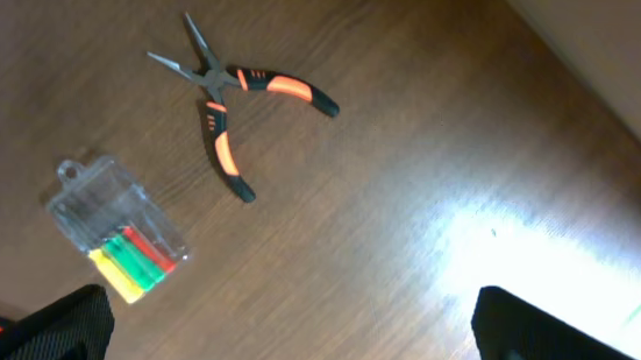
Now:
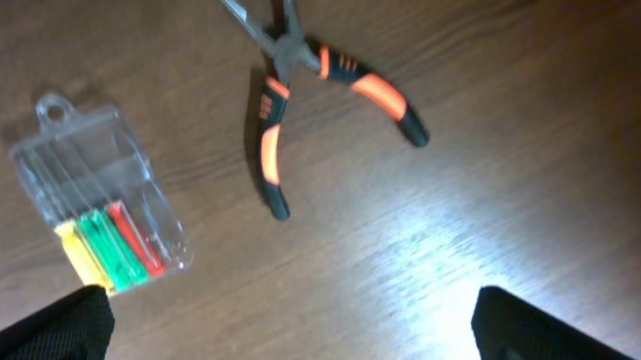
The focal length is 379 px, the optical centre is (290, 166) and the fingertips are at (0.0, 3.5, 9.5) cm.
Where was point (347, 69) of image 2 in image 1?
[259, 78]
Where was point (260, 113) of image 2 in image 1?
[209, 128]
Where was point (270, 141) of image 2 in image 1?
[221, 145]
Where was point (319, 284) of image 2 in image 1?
[301, 249]
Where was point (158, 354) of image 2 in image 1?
[194, 344]
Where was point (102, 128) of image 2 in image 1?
[105, 174]
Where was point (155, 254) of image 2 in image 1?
[166, 256]
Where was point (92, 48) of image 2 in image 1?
[86, 123]
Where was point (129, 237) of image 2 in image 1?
[144, 248]
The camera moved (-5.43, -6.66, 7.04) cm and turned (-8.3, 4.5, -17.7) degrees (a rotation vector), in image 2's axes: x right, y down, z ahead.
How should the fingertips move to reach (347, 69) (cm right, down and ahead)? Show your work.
Match in image 1: (259, 78)
Lens distortion: small
Without the rotation = (259, 78) rotated by (8.3, -4.5, 17.7) degrees = (266, 7)
Parallax in x = 266 - 347 = -81 px
Pixels from centre = 266 - 290 = -24 px
Depth = (focal length * move right - pixels from centre * move ahead) / parallax = (379 * (-5.43) - (-24) * 7.04) / (-81) = (-2057.97 - (-168.96)) / (-81) = -1889.01 / (-81) = 23.3 cm
Right of the camera = (x - centre x) * depth / focal length = (347 - 290) * 23.3 / 379 = 3.5 cm
Down from the camera = (y - centre y) * depth / focal length = (69 - 166) * 23.3 / 379 = -6.0 cm
Offset = (right, down, depth) - fingertips = (3.5, -6.0, 23.3) - (0.0, 3.5, 9.5) = (3.5, -9.5, 13.8) cm
Between the fingers? no
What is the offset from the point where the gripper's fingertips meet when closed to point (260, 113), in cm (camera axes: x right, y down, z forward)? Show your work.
Match in image 1: (209, 128)
Lens distortion: small
Without the rotation = (209, 128) rotated by (8.3, -4.5, 17.7) degrees = (200, 42)
Parallax in y = 42 - 113 = -71 px
Pixels from centre = 42 - 166 = -124 px
Depth = (focal length * move down - pixels from centre * move ahead) / parallax = (379 * (-6.66) - (-124) * 7.04) / (-71) = (-2524.14 - (-872.96)) / (-71) = -1651.18 / (-71) = 23.3 cm
Right of the camera = (x - centre x) * depth / focal length = (260 - 290) * 23.3 / 379 = -1.8 cm
Down from the camera = (y - centre y) * depth / focal length = (113 - 166) * 23.3 / 379 = -3.3 cm
Offset = (right, down, depth) - fingertips = (-1.8, -3.3, 23.3) - (0.0, 3.5, 9.5) = (-1.8, -6.8, 13.8) cm
Between the fingers? no
